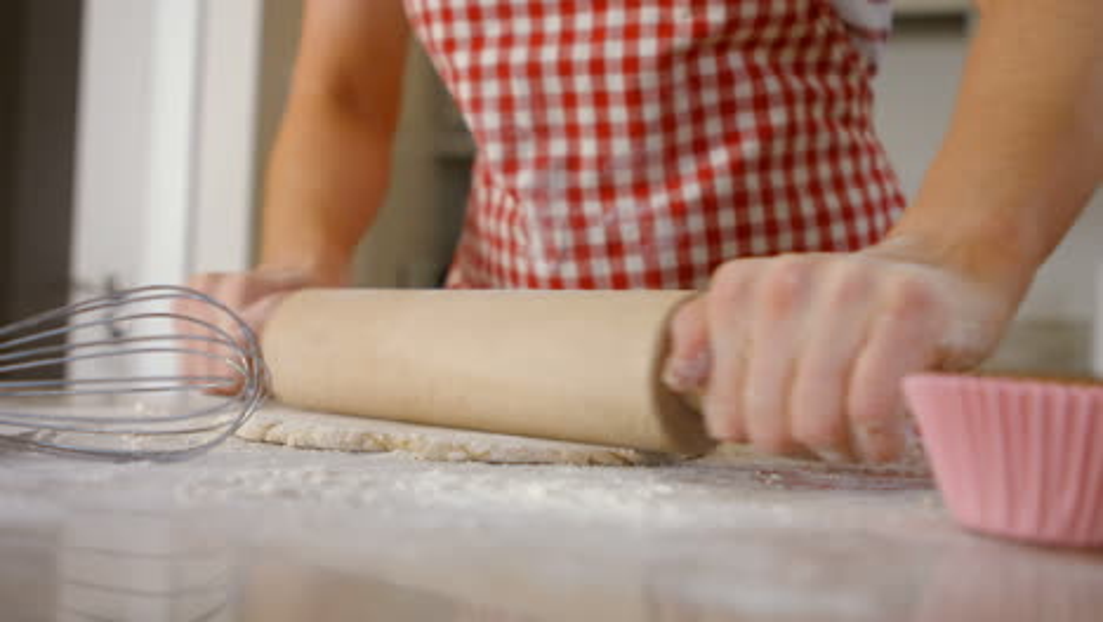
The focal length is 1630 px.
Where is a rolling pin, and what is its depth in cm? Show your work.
Pixel: (486, 361)
Edges: (265, 338), (703, 422)
Size in the image = √((703 − 265)² + (422 − 338)²) = 446 px
Actual size ≈ 23.2 cm
Depth = focal length × actual size ÷ size in the image = 1630 × 23.2 ÷ 446 = 84.8 cm
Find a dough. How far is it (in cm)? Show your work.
Pixel: (423, 439)
Edges: (239, 429), (663, 458)
Size in the image = √((663 − 239)² + (458 − 429)²) = 425 px
Actual size ≈ 21.6 cm
Depth = focal length × actual size ÷ size in the image = 1630 × 21.6 ÷ 425 = 82.8 cm
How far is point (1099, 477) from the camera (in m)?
0.615
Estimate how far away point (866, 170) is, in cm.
109.6
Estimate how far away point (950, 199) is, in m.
0.786
